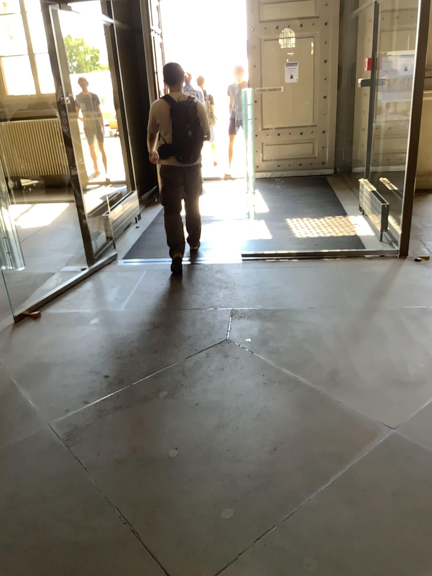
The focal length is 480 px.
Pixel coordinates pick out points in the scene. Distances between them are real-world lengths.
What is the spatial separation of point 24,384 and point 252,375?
1.37 metres

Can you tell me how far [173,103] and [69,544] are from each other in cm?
344

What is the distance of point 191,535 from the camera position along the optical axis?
187 centimetres

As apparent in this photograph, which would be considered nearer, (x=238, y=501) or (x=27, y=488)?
(x=238, y=501)

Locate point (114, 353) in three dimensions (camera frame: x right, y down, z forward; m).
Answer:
(-0.66, 0.47, 3.16)

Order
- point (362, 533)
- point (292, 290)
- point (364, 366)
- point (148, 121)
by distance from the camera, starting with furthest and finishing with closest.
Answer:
point (148, 121) → point (292, 290) → point (364, 366) → point (362, 533)

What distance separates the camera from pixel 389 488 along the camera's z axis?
6.60 ft

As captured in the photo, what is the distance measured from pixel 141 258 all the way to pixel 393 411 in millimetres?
3039

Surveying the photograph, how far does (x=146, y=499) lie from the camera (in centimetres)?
204

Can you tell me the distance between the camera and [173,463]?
223 centimetres

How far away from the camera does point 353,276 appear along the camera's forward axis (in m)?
4.09

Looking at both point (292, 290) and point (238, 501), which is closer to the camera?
point (238, 501)

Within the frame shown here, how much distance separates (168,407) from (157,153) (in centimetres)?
260

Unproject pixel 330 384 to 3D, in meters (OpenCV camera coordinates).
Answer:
(0.65, 0.58, 2.70)

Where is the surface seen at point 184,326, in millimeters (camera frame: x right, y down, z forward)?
(-219, 319, 3451)

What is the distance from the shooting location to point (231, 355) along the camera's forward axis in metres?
3.06

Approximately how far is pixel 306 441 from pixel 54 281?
2.87 meters

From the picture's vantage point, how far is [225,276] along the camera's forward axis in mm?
4234

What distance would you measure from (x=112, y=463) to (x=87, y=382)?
72 centimetres

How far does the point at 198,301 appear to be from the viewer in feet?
12.5

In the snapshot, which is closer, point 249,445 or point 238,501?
point 238,501

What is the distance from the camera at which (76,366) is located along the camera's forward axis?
9.98 ft

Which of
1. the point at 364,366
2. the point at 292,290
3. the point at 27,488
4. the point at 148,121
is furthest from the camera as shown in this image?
the point at 148,121
